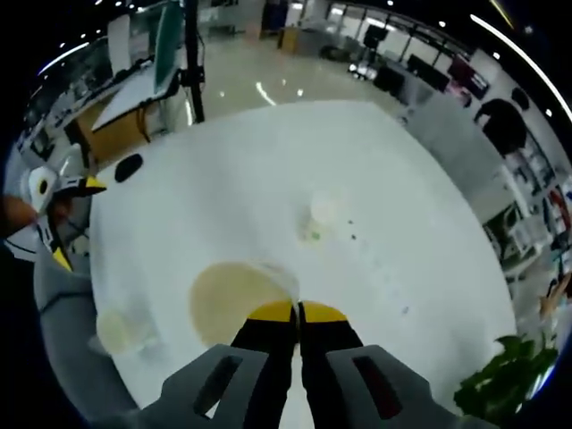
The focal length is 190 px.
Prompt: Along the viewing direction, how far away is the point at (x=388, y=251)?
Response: 15 inches

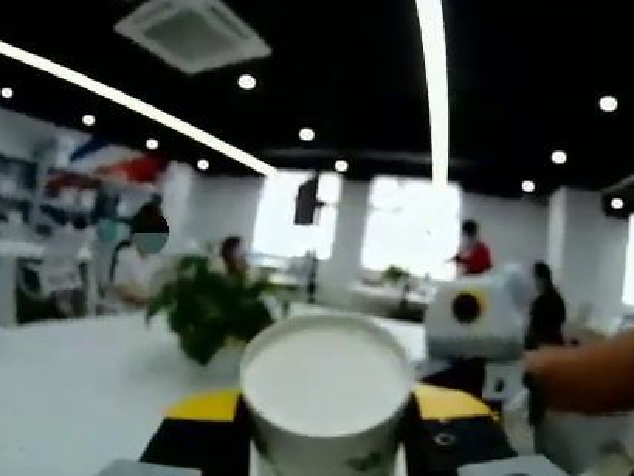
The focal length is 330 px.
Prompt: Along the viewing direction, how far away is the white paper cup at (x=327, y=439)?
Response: 3 inches

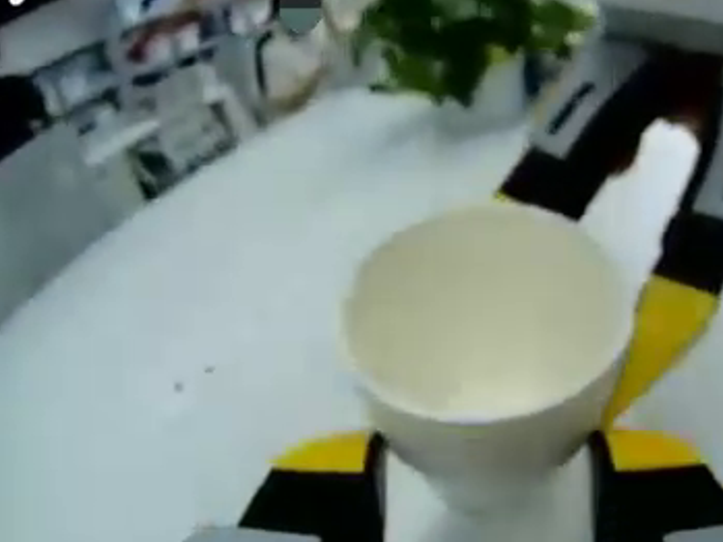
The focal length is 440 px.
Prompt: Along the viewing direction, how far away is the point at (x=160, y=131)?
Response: 93 inches

